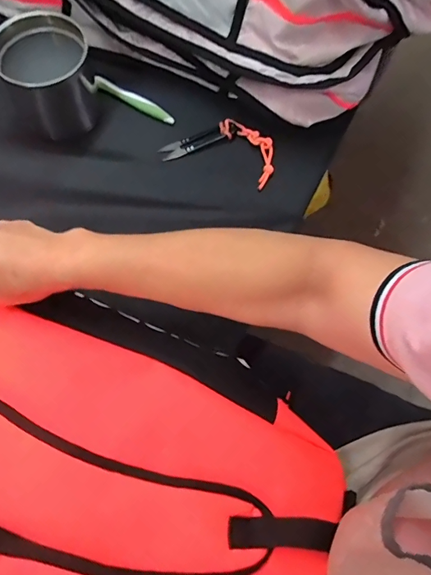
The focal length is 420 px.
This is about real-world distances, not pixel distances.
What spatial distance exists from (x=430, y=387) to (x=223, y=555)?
211 millimetres

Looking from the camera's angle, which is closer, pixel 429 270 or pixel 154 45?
pixel 429 270

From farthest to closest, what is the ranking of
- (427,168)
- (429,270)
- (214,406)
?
(427,168) → (214,406) → (429,270)

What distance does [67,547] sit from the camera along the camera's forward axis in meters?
0.295

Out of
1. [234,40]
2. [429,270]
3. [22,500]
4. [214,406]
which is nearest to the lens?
[429,270]

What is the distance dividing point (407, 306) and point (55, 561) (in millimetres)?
293

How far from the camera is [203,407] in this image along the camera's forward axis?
38.9cm

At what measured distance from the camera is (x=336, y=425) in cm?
46.5

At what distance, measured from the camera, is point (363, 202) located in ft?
4.477

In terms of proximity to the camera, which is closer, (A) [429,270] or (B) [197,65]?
(A) [429,270]

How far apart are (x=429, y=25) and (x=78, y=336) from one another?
19.47 inches

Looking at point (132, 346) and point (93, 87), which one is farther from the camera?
point (93, 87)

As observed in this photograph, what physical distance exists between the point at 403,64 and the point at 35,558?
4.107 ft

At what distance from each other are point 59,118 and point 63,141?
0.094 feet

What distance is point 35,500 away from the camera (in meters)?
0.304

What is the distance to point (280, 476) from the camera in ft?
1.263

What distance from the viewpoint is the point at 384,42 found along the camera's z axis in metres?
0.488

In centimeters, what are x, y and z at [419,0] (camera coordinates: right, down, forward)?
(21.4, -30.0, 45.9)

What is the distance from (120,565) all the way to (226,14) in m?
0.548

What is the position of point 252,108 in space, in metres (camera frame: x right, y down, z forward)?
(0.045, -0.220, 0.529)

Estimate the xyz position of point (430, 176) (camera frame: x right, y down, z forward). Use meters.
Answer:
(0.664, -0.342, 1.334)

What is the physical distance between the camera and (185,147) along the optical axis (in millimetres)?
525

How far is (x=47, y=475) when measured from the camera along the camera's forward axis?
313 mm
